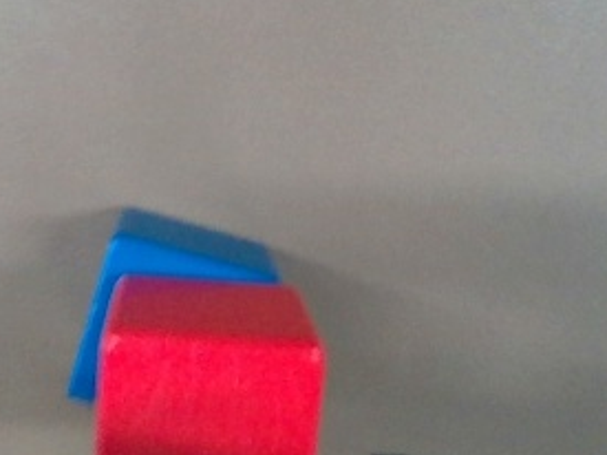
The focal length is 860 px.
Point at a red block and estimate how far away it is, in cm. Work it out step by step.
Location: (213, 365)
Edges: (97, 404), (317, 418)
Size in the image = sqrt((317 - 97)**2 + (418 - 404)**2) = 220 px
Actual size ~ 4.5 cm
Distance from the camera = focal length * actual size / size in the image = 860 * 4.5 / 220 = 17.6 cm
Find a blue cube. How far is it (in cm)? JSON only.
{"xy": [148, 244], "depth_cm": 23.8}
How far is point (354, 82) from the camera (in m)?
0.272
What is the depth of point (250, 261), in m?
0.250
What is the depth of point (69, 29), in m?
0.271
